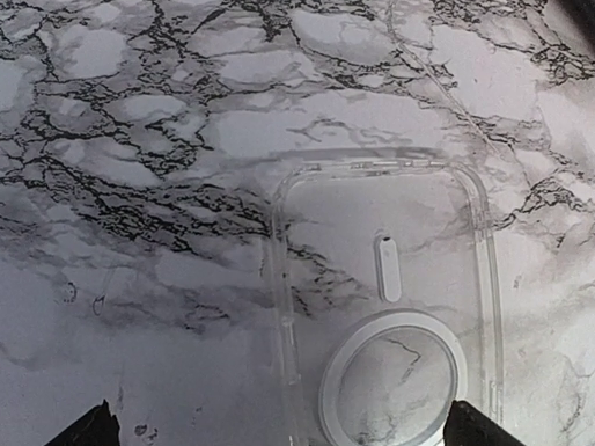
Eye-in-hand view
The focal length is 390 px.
Query: From this vantage point, how far off is the surface at (386, 51)?
A: 13.7 cm B: 6.3 cm
Result: A
Query: Checking: how far is the surface at (16, 109) from my camera right now?
A: 17.6 cm B: 10.9 cm
Result: B
Query: When you look at this picture and think about how far things are from the camera, which would you say is nearer, the surface at (211, 373) or the surface at (379, 67)?
A: the surface at (379, 67) B: the surface at (211, 373)
Result: B
Query: Please determine how far apart the surface at (210, 13) and the surface at (386, 51) are.
A: 6.7 cm B: 3.9 cm C: 2.3 cm
Result: A
Query: Depth estimate for the surface at (118, 155), please.
A: 6.9 cm B: 19.2 cm C: 11.5 cm
Result: C
